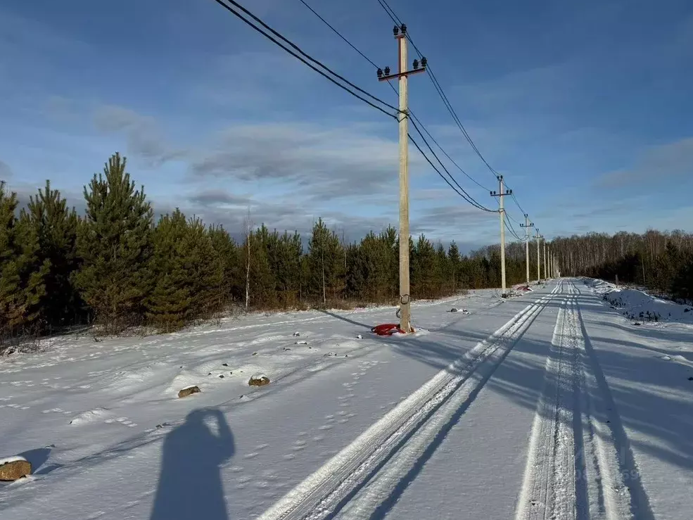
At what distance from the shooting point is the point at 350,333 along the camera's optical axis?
45.4ft

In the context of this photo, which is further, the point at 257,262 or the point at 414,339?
the point at 257,262

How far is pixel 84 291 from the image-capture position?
1549cm

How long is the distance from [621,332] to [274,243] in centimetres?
2069

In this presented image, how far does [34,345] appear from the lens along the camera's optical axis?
13.6 metres

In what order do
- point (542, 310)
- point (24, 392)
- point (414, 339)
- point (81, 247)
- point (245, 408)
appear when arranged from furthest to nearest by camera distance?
1. point (542, 310)
2. point (81, 247)
3. point (414, 339)
4. point (24, 392)
5. point (245, 408)

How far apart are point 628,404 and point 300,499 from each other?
15.3 feet

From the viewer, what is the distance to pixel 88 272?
14977 millimetres

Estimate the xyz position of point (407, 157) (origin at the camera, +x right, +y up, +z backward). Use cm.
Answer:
(185, 315, -1388)

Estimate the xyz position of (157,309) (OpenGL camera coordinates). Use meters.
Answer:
(-6.85, -1.81, -16.46)

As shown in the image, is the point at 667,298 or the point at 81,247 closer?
the point at 81,247

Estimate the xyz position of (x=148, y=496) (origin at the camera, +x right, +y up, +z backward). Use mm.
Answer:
(-1655, -1972, -3797)

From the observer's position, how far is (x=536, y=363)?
339 inches

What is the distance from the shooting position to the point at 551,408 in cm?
587

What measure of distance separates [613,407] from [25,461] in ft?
22.0

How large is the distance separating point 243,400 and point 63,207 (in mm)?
16031

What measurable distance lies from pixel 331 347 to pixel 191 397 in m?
4.56

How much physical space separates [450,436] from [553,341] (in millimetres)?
7694

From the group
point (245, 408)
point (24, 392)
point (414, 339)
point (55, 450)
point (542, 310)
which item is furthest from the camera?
point (542, 310)

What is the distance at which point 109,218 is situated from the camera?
15416mm

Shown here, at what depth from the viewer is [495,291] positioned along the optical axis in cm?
4655

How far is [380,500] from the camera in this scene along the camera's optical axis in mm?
3603

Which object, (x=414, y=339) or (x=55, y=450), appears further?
(x=414, y=339)
